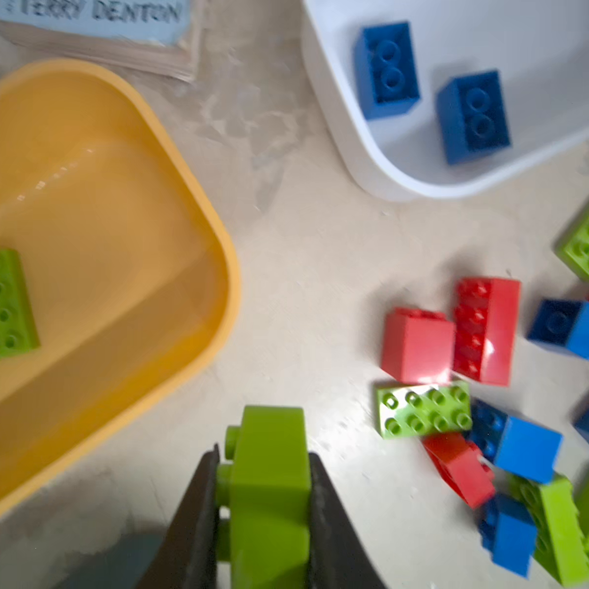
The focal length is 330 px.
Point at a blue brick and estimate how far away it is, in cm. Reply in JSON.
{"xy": [384, 56], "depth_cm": 22.4}
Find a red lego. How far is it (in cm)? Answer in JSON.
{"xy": [488, 297], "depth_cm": 21.3}
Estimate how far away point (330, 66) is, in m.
0.176
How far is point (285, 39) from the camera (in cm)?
23.4
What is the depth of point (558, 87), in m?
0.241
